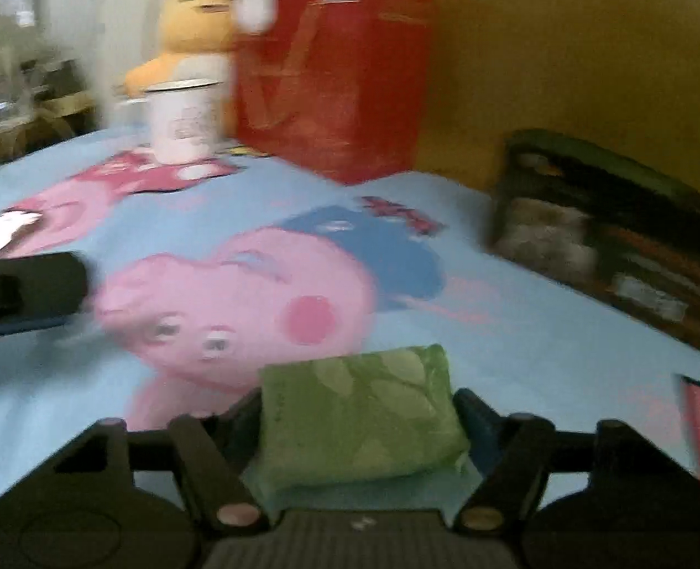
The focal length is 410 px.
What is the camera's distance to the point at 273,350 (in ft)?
0.61

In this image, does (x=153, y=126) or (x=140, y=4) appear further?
(x=140, y=4)

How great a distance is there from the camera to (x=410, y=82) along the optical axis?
35.5cm

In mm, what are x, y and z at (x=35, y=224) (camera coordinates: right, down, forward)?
(-269, -53, 273)

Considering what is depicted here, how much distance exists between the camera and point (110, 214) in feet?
0.96

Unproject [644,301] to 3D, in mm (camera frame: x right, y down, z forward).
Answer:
(189, 9, 215)

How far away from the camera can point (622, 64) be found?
264 mm

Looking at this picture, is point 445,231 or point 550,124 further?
point 550,124

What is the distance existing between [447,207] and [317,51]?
18.0 cm

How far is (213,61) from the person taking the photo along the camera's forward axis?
1.360ft

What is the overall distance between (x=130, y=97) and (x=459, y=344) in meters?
0.46

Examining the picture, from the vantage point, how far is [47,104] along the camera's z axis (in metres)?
0.53

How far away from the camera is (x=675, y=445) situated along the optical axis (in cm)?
13.8

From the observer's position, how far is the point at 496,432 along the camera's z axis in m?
0.09

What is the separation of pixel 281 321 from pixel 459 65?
322 mm

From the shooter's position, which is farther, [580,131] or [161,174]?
[161,174]

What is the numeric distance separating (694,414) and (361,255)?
222 millimetres

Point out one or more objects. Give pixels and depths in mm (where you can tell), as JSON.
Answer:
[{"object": "green leaf-patterned packet", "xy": [360, 414]}, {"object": "cartoon-pig bedsheet", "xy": [509, 320], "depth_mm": 214}]
